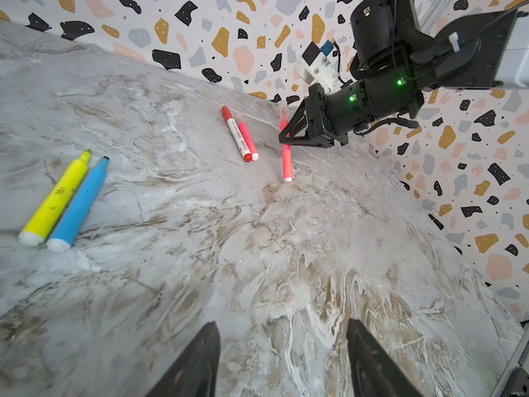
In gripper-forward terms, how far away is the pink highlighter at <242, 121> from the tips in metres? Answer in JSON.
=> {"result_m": 0.428}
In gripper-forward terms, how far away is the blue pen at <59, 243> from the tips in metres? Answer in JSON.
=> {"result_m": 0.103}
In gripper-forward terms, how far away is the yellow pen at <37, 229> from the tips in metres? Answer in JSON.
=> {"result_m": 0.106}
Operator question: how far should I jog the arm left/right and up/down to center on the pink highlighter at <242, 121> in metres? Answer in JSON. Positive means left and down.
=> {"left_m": 0.085, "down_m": -0.030}
